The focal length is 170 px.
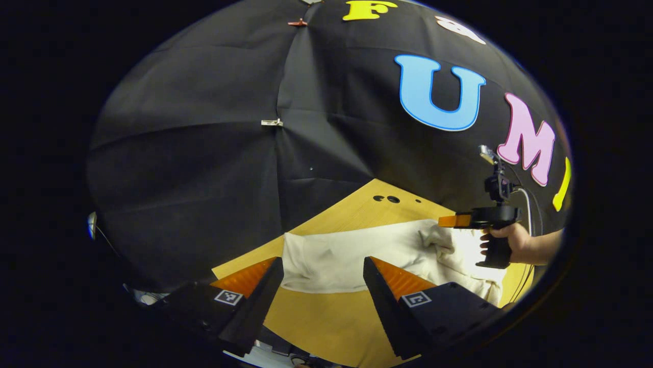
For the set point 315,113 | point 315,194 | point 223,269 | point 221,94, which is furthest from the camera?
point 315,194

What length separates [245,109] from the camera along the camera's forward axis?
50.7 centimetres

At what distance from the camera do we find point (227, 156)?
0.523 metres

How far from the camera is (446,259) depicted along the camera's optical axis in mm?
284

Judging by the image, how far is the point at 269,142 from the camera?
0.632m

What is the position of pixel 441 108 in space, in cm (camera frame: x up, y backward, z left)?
(30.7, -38.6, -38.5)

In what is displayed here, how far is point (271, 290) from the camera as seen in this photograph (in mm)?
101

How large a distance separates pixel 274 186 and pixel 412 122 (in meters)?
0.635

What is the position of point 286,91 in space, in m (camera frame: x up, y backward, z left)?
(0.486, -0.587, 0.177)

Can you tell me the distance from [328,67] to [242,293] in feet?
2.756

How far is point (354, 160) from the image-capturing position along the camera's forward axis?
740 millimetres

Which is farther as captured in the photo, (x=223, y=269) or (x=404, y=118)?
(x=404, y=118)

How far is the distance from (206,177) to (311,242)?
47.1 cm

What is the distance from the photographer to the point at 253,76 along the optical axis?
462 mm

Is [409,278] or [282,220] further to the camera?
[282,220]

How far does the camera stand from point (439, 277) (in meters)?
0.249

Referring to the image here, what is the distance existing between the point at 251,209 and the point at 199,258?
1.233 ft

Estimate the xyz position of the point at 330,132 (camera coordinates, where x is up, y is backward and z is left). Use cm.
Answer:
(29.0, -70.2, -1.9)

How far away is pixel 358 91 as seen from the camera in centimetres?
55.1

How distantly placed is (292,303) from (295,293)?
2.4 cm

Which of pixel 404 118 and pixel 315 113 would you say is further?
pixel 315 113

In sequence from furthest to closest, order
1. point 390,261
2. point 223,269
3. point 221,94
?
point 221,94 → point 390,261 → point 223,269

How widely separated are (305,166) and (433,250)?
0.638 m
